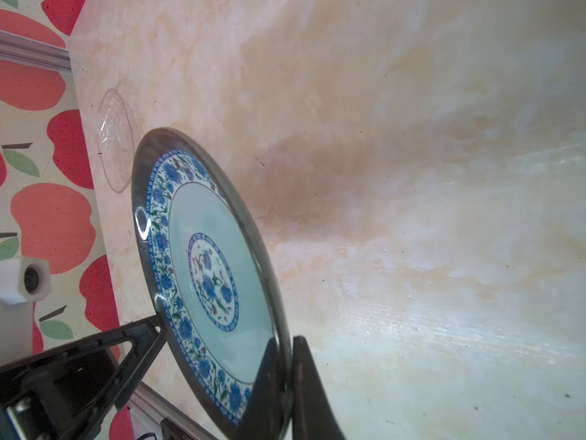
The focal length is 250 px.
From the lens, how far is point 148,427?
55.4cm

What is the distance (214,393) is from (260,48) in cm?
25.1

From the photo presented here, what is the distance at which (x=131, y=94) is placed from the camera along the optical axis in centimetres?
37.4

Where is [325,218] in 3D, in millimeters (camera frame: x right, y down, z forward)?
(27, -1, 205)

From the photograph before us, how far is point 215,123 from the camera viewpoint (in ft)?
0.880

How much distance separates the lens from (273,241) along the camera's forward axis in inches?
9.59

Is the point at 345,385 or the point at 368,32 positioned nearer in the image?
the point at 368,32

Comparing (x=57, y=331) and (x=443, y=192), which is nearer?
(x=443, y=192)

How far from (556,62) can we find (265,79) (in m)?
0.189

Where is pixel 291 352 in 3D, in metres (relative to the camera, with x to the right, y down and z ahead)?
(-0.001, 0.042, 0.086)

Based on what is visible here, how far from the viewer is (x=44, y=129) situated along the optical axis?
53.1cm

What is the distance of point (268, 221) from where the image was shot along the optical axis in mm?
244

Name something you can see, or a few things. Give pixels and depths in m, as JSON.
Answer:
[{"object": "plate", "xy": [211, 274], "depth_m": 0.134}]

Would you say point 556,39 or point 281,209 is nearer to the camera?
point 556,39

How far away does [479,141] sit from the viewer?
0.140 m

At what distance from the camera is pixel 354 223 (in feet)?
0.628

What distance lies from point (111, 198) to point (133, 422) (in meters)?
0.523

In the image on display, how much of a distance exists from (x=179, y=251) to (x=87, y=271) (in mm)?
605
